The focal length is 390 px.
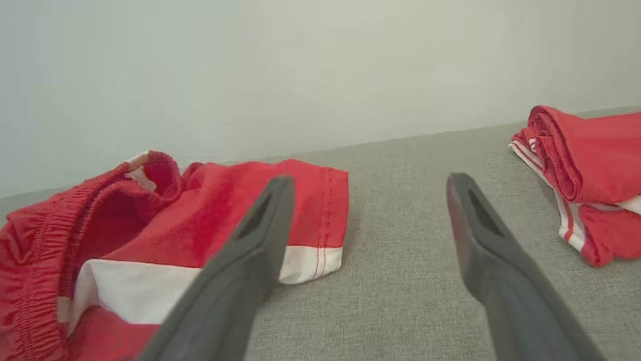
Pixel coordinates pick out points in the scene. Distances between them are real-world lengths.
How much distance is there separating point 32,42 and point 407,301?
732 millimetres

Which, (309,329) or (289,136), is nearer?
(309,329)

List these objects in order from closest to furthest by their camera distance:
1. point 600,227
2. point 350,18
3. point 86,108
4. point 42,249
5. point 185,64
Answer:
1. point 600,227
2. point 42,249
3. point 350,18
4. point 185,64
5. point 86,108

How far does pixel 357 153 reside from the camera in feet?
1.457

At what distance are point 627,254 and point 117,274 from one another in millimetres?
316

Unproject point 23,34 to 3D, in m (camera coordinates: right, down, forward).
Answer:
(-0.467, -0.230, 0.667)

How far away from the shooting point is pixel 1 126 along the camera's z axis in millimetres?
755

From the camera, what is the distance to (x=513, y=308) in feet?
0.219

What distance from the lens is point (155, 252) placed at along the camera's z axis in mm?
265

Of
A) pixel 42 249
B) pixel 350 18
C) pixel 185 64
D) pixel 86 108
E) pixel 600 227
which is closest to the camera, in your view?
pixel 600 227

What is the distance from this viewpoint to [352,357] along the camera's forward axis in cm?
21.2

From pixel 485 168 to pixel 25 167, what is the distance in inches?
32.43

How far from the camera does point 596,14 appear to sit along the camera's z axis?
0.478m

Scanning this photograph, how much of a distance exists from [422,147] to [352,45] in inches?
9.22

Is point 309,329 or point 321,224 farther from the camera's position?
point 321,224

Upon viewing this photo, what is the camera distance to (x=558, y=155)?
0.864 feet

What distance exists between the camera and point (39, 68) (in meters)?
0.688

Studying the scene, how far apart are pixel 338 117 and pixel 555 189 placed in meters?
0.397

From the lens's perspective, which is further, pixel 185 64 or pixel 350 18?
pixel 185 64

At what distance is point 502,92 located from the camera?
0.553 metres

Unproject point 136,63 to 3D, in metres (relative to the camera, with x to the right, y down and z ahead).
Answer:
(-0.285, -0.184, 0.650)

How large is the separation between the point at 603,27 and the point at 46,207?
2.180 ft

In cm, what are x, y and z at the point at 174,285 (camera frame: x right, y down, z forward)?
(-9.0, 6.5, 25.8)
